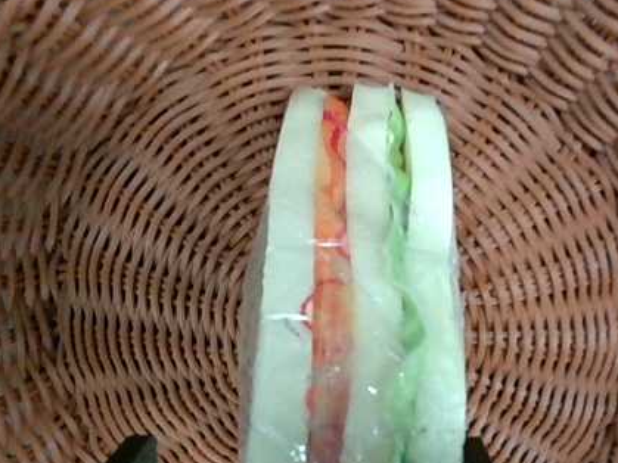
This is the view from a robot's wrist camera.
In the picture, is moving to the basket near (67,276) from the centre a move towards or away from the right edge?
away from
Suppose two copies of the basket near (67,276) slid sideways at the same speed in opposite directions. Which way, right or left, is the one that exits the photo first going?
left
